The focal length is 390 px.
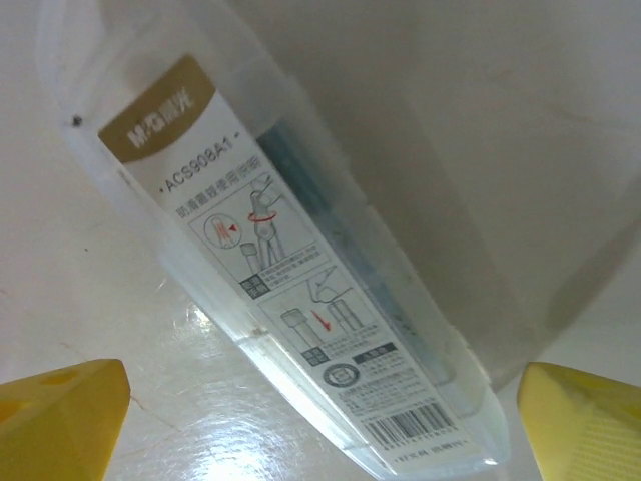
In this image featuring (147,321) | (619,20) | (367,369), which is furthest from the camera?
(147,321)

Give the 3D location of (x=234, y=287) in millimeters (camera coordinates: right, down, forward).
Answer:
(-17, 10, 82)

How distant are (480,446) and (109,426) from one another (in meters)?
0.09

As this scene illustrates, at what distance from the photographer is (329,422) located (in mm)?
102

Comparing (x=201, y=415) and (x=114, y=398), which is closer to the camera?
(x=114, y=398)

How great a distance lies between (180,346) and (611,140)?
12.0cm

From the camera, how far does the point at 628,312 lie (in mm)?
93

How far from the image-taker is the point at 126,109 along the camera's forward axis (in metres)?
0.07

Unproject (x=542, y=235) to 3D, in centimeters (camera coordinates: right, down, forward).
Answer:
(4.9, -0.1, 8.6)

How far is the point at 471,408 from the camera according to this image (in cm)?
9.4

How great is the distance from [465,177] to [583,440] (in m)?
0.06

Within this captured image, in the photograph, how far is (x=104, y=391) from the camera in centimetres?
8.6

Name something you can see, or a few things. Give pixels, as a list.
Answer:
- clear plastic pen case (289, 271)

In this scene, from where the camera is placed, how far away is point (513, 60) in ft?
0.23

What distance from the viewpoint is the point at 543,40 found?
6.8 centimetres

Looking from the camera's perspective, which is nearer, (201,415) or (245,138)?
(245,138)

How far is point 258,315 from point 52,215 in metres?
0.06

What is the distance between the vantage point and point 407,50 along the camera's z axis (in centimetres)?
7.2
